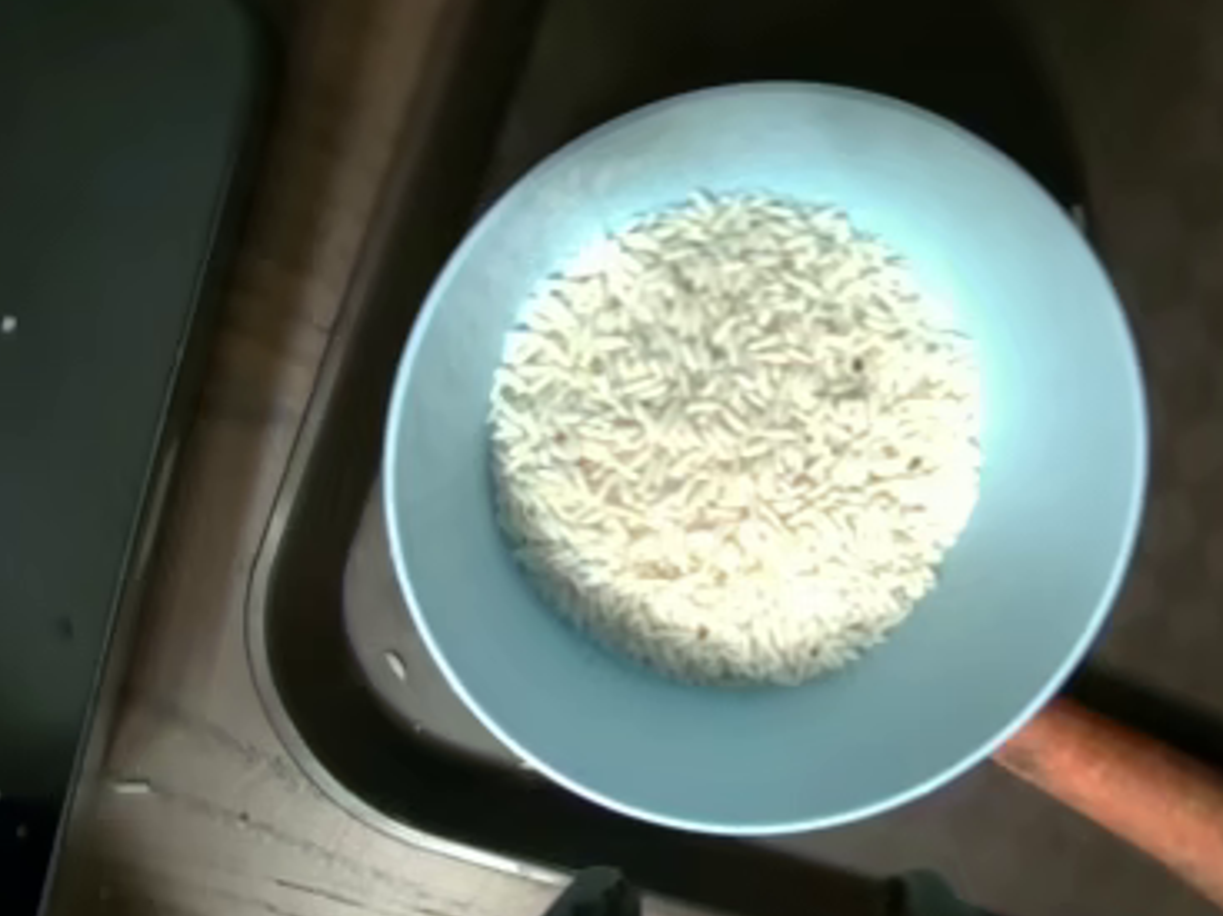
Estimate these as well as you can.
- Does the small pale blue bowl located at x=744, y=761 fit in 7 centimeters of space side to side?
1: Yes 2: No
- 2: No
